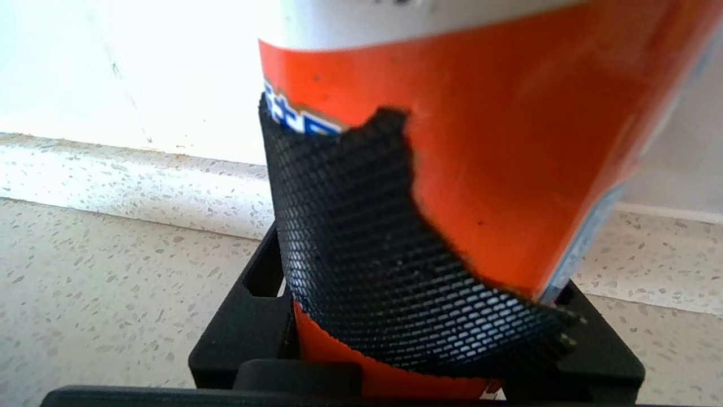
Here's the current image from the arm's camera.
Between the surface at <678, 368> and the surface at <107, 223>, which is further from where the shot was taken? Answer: surface at <107, 223>
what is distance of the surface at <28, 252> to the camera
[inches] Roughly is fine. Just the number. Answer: 8
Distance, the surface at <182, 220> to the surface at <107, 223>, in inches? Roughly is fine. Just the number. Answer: 2
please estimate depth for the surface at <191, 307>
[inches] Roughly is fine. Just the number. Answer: 7
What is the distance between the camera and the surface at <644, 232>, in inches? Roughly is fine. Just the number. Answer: 6
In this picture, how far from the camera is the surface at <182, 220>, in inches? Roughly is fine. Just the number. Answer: 8
